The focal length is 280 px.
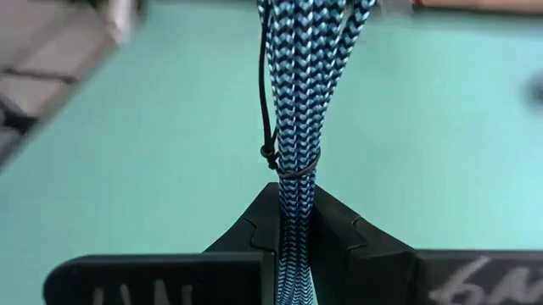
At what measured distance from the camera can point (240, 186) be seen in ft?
0.866

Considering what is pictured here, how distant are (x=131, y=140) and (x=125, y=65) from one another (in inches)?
5.67

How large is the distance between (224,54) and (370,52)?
0.203 meters

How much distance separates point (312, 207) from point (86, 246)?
23.7 cm

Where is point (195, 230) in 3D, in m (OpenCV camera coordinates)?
(-0.064, 0.069, 0.240)

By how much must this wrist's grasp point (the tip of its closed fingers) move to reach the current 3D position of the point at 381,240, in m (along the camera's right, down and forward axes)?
(0.015, 0.002, -0.047)

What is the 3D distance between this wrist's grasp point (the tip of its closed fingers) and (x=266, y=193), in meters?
0.020

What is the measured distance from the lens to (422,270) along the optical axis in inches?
1.41

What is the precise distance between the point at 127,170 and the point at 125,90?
131mm

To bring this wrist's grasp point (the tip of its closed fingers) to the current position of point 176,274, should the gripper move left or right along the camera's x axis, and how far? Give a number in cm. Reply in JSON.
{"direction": "left", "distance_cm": 2.2}

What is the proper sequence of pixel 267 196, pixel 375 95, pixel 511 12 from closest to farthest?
1. pixel 267 196
2. pixel 375 95
3. pixel 511 12

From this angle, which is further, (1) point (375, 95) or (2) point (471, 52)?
(2) point (471, 52)

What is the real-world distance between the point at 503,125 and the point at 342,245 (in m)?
0.336

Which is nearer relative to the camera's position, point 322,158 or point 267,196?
point 267,196

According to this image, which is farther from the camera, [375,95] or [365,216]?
[375,95]

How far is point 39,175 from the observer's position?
280 millimetres

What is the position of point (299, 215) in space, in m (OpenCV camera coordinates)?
(0.008, 0.018, 0.076)

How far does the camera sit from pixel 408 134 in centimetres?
29.4

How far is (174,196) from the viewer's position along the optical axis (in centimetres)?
26.0

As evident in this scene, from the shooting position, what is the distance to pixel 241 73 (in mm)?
363

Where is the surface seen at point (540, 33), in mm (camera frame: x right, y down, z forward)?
(385, -166, 387)

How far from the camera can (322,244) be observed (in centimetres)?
7.5

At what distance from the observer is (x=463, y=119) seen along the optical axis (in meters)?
0.303

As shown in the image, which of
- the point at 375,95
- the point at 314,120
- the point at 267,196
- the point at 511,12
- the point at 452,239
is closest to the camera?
the point at 314,120

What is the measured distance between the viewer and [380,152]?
0.280 m

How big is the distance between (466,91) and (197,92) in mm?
327

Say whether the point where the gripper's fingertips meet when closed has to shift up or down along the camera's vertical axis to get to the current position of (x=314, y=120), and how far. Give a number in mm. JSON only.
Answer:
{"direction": "up", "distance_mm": 25}
